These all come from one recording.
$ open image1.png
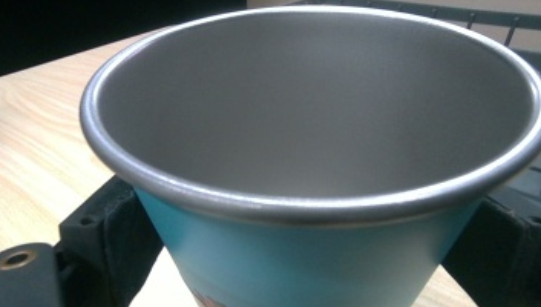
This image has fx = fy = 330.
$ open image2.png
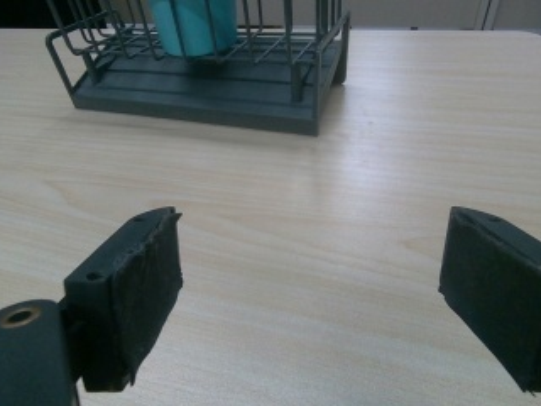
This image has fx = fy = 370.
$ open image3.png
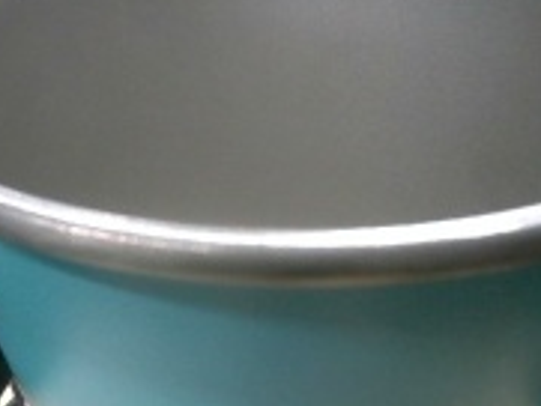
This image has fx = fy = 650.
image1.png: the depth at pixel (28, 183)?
About 25.4 cm
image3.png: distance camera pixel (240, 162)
About 12.9 cm
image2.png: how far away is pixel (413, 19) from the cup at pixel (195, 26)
About 149.4 cm
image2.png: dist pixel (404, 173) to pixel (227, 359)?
About 14.9 cm
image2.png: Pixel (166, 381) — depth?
About 14.2 cm
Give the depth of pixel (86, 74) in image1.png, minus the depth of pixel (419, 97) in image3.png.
32.9 cm
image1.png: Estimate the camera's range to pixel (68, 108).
About 35.8 cm
